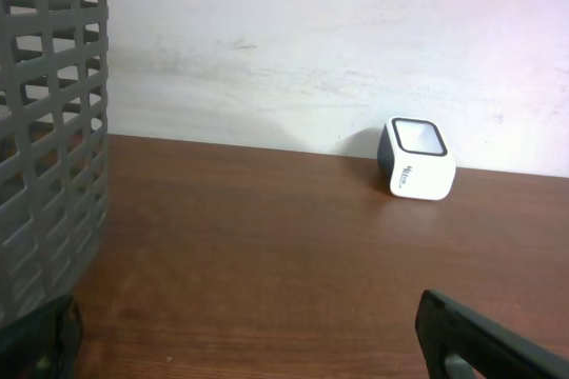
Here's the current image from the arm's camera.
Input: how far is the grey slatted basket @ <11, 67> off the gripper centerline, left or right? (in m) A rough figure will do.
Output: 0.12 meters to the left, roughly.
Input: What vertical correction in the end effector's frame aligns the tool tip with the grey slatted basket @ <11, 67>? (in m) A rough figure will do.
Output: It's 0.05 meters up in the gripper's frame.
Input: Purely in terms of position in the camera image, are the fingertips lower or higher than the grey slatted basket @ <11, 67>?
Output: In the camera image, the fingertips appear lower than the grey slatted basket @ <11, 67>.
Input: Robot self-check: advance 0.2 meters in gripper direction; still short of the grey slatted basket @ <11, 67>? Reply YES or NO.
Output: NO.
